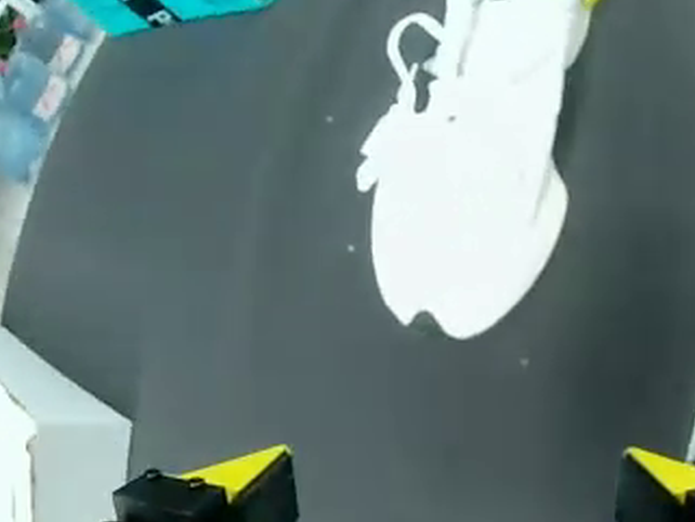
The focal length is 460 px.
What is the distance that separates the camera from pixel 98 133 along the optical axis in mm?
456

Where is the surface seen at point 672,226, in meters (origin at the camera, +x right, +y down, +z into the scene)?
(0.199, -0.024, 0.232)

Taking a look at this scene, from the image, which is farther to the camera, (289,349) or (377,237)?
(289,349)

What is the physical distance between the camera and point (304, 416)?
0.941 feet

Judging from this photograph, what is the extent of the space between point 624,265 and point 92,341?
0.439 meters

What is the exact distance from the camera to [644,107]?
25.5 centimetres

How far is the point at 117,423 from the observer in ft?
1.077

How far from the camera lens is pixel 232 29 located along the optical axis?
16.30 inches

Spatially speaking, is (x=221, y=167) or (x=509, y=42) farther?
(x=221, y=167)

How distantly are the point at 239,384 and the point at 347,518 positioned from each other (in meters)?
0.117

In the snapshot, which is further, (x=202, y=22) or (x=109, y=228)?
(x=202, y=22)

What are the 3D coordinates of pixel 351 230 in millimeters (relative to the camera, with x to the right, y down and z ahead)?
(3, -20, 306)

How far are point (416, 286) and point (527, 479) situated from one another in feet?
0.436

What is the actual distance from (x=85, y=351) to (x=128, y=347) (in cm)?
6.8

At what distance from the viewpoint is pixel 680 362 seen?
0.212 meters

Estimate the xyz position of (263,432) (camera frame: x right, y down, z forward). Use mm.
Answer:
(-62, 114, 295)

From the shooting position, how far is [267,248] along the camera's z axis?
1.073 feet

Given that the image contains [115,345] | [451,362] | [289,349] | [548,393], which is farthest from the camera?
[115,345]

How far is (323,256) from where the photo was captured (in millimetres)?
309

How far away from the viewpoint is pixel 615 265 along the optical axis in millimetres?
240

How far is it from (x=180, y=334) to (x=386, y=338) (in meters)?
0.167

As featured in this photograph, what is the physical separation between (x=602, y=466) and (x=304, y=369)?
0.196 metres

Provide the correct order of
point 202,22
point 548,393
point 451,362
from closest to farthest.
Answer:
point 548,393
point 451,362
point 202,22
